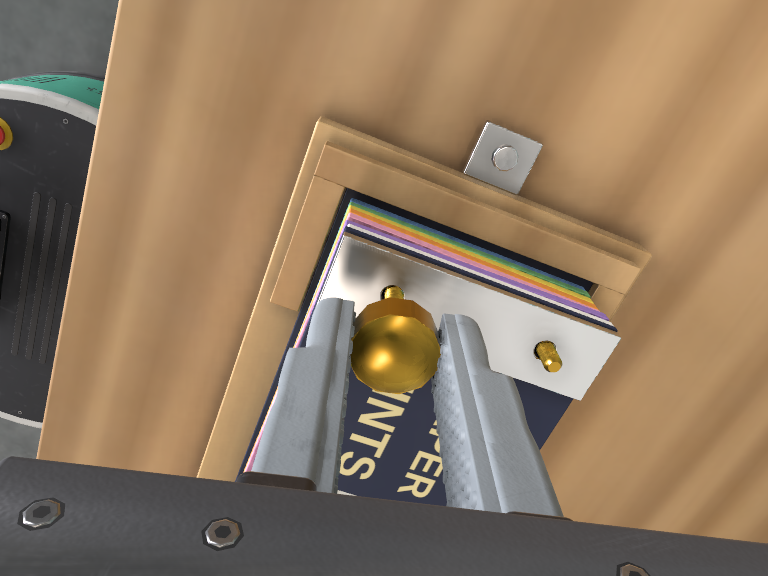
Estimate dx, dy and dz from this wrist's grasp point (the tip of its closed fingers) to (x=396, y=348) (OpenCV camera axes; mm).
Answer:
(1, 2, -16)

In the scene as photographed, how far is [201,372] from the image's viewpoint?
10.47 inches

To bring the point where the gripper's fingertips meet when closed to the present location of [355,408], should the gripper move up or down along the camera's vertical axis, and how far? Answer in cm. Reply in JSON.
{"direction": "down", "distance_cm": 3.0}

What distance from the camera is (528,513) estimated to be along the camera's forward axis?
0.306ft

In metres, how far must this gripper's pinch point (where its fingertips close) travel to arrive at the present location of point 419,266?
0.028

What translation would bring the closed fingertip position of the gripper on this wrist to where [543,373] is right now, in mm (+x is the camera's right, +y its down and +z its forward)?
(53, 16, 35)

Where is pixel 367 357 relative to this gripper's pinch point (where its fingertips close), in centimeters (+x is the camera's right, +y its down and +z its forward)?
(-0.7, 0.4, -1.4)

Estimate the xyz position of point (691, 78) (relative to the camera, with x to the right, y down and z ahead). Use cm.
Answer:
(11.4, -7.8, 21.2)

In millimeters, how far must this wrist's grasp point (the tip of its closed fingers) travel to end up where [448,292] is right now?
31

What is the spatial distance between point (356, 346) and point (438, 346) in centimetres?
2.2

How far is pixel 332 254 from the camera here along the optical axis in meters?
0.201

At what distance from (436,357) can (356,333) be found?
0.022m

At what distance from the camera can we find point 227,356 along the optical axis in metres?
0.262

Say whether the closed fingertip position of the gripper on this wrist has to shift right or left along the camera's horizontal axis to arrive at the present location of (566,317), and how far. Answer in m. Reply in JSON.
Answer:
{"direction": "right", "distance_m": 0.058}

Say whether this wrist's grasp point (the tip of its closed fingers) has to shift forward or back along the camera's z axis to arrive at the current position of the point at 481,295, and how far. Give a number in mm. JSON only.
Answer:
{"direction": "forward", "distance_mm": 22}

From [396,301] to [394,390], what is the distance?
24 millimetres

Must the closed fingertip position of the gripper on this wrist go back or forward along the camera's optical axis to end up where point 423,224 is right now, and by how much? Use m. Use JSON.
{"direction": "forward", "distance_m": 0.056}

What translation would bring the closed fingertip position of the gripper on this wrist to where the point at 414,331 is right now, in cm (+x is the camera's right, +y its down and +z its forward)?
(0.5, -0.3, -1.6)

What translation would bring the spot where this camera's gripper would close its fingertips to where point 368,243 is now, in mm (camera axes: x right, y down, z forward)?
(-8, -28, 15)

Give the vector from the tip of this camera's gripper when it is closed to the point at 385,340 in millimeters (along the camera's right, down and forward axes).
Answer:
(-2, 0, -16)
